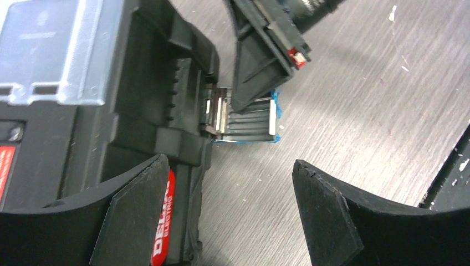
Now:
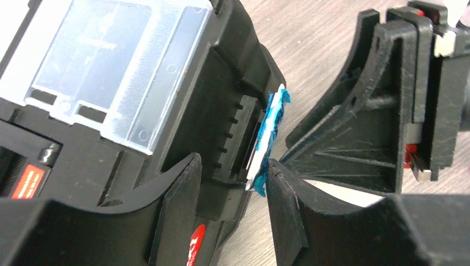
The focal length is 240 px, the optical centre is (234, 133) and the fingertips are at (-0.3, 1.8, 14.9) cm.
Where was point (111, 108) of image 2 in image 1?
[62, 79]
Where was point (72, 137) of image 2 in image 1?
[33, 113]
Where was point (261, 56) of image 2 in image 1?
[181, 22]
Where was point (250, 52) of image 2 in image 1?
[171, 18]
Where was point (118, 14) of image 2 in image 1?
[51, 8]
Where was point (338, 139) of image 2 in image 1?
[248, 64]
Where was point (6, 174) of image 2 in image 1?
out of view
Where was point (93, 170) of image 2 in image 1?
[57, 128]
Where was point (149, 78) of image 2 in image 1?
[87, 48]
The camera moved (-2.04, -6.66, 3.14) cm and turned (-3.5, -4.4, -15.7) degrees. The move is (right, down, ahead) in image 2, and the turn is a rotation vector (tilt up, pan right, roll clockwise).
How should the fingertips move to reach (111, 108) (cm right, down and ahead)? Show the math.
In image 1: (62, 79)
Lens distortion: small
Corrected for the turn = (62, 79) rotated by (3.5, 4.4, 15.7) degrees = (107, 25)
Shift in y = 25 - 108 = -83 px
Pixels from centre = 25 - 133 = -108 px
Depth = (focal length * move down - pixels from centre * move ahead) / shift = (240 * (-6.66) - (-108) * 3.14) / (-83) = (-1598.4 - (-339.12)) / (-83) = -1259.28 / (-83) = 15.2 cm
Right of the camera = (x - centre x) * depth / focal length = (111 - 234) * 15.2 / 240 = -7.8 cm
Down from the camera = (y - centre y) * depth / focal length = (108 - 133) * 15.2 / 240 = -1.6 cm
Offset = (right, down, depth) - fingertips = (-7.8, -1.6, 15.2) - (-0.3, 1.8, 14.9) = (-7.5, -3.4, 0.3) cm
Between the fingers? no
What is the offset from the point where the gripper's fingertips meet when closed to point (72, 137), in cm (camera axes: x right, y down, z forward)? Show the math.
In image 1: (33, 113)
Lens distortion: small
Corrected for the turn = (33, 113) rotated by (3.5, 4.4, 15.7) degrees = (74, 51)
Shift in y = 51 - 137 = -86 px
Pixels from centre = 51 - 133 = -82 px
Depth = (focal length * move down - pixels from centre * move ahead) / shift = (240 * (-6.66) - (-82) * 3.14) / (-86) = (-1598.4 - (-257.48)) / (-86) = -1340.92 / (-86) = 15.6 cm
Right of the camera: about -10.7 cm
Down from the camera: about 0.3 cm
Offset = (right, down, depth) - fingertips = (-10.7, 0.3, 15.6) - (-0.3, 1.8, 14.9) = (-10.4, -1.5, 0.7) cm
Between the fingers? no
